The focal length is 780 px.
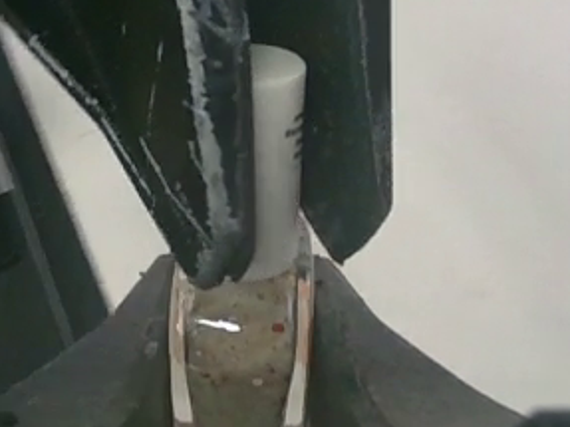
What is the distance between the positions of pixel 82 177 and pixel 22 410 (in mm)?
546

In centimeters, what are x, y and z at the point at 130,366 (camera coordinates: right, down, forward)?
(-1.9, 1.8, 9.3)

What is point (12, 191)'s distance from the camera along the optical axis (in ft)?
1.981

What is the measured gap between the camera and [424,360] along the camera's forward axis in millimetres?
96

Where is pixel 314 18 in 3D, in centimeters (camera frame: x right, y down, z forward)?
(0.4, -2.4, 9.5)

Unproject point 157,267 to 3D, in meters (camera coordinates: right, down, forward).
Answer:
(-0.023, 0.009, 0.139)

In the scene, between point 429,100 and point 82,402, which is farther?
point 429,100

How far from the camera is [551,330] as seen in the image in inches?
20.04

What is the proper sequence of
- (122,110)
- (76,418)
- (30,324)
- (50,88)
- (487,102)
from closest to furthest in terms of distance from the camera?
1. (76,418)
2. (122,110)
3. (30,324)
4. (487,102)
5. (50,88)

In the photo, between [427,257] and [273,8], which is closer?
[273,8]

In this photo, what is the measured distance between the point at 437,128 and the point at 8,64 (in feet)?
1.234

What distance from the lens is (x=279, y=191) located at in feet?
0.325

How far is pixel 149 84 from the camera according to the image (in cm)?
9.5

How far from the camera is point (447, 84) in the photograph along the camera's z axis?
612 mm

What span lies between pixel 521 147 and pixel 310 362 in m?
0.498

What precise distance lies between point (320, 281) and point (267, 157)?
38 millimetres

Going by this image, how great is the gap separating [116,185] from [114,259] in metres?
0.064

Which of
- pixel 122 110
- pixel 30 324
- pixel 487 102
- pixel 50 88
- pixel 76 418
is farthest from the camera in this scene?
pixel 50 88

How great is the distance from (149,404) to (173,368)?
0.019 m

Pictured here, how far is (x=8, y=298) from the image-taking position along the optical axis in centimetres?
55.2

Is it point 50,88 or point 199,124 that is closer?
point 199,124

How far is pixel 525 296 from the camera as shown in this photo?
522mm

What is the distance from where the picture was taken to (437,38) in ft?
2.084
